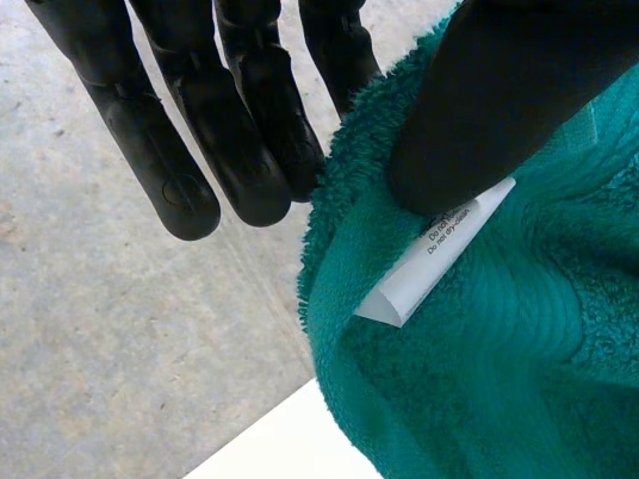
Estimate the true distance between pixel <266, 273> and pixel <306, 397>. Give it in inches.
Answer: 7.5 inches
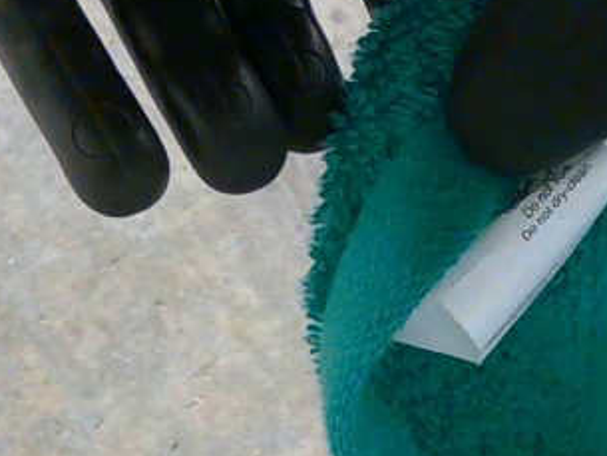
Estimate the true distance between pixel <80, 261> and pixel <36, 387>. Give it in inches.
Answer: 4.2 inches
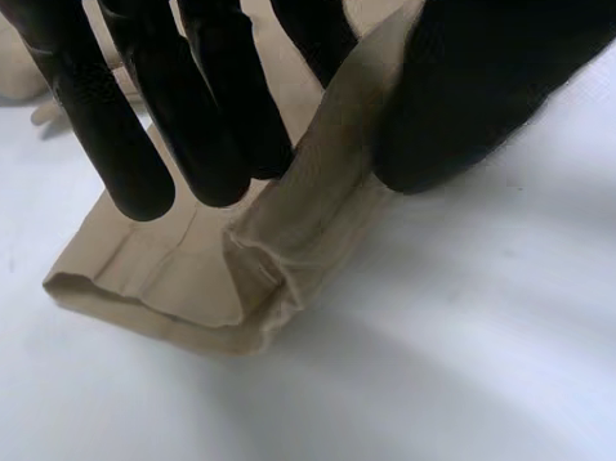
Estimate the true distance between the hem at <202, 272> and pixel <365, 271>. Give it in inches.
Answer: 3.3 inches
